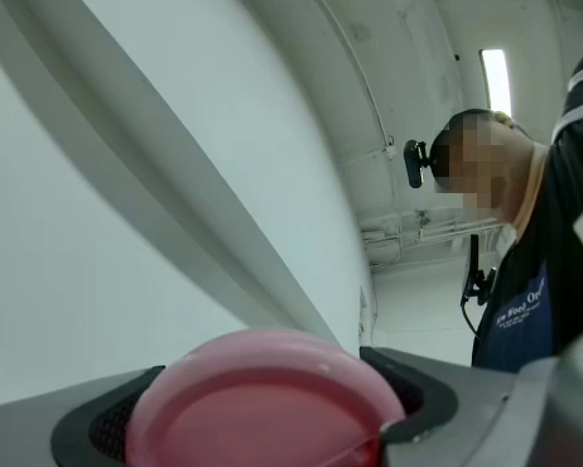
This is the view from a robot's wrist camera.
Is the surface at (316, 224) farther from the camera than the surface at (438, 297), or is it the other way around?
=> The surface at (438, 297) is more distant.
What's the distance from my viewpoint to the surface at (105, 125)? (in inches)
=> About 12.0 inches from the camera.
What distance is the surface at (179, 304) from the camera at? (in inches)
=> Close to 15.8 inches.
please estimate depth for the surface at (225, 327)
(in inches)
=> Looks like 20.0 inches.
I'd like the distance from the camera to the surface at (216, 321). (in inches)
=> Maybe 19.2 inches.
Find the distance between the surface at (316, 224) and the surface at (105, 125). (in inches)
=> approx 33.0 inches
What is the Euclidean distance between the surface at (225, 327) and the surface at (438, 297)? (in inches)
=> Roughly 108.8 inches in a straight line.
